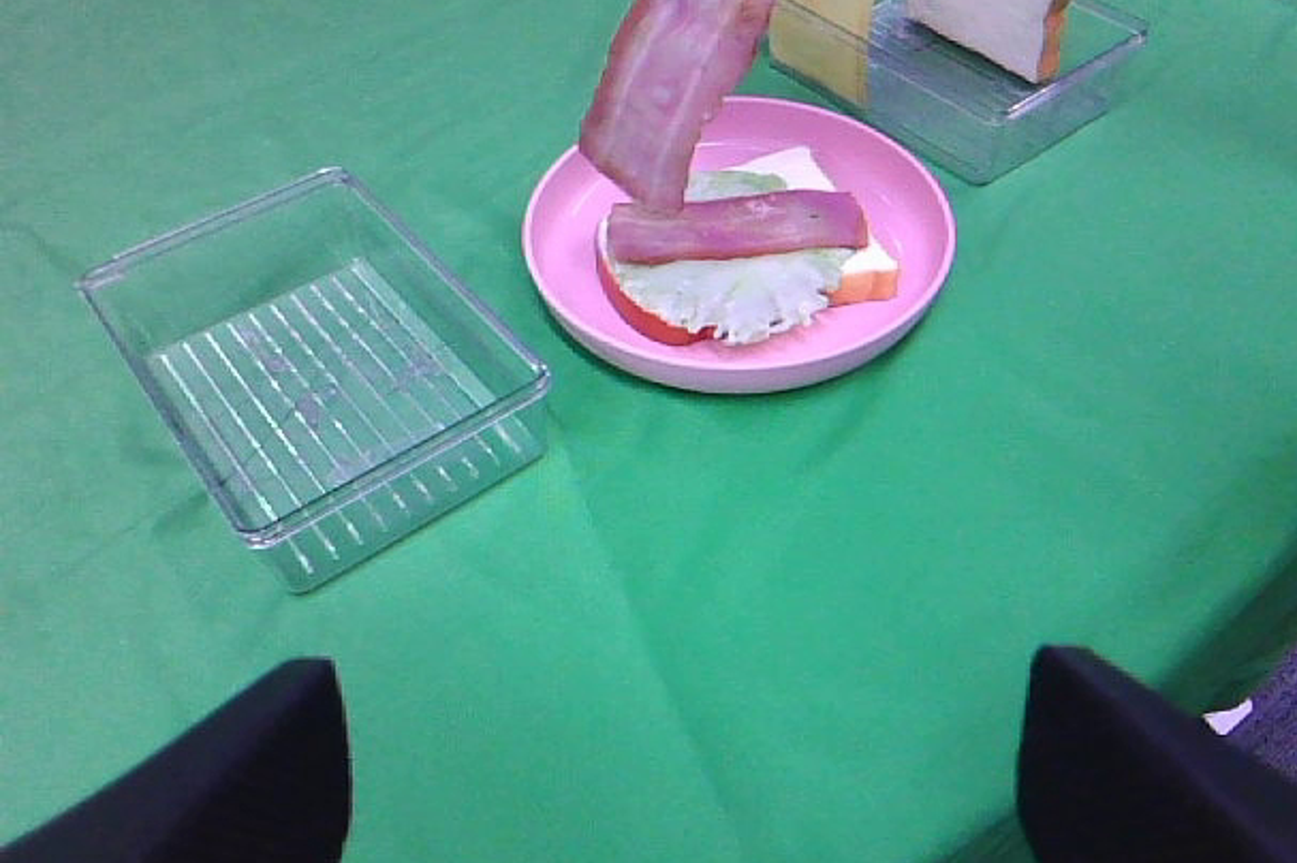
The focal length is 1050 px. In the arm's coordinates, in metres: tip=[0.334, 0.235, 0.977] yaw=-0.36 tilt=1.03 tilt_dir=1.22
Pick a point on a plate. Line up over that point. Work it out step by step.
Plate: pixel (580, 283)
Spot straight below the gripper: below the image
Gap right in the image ≈ -0.047 m
Gap up in the image ≈ 0.341 m
Image right, in the arm's axes = (cos(yaw), sin(yaw)) = (cos(-0.36), sin(-0.36)) = (0.936, -0.352)
Image up, in the arm's axes = (-sin(yaw), cos(yaw)) = (0.352, 0.936)
Move = gap right * image right + gap up * image up = -0.047 * (0.936, -0.352) + 0.341 * (0.352, 0.936) = (0.076, 0.336) m
Goal = tip + move = (0.334, 0.235) + (0.076, 0.336) = (0.410, 0.571) m
Length of the move = sqrt(0.076^2 + 0.336^2) = 0.344 m
Lined up to begin with (within 0.02 m)? 0.344 >= 0.02, so no
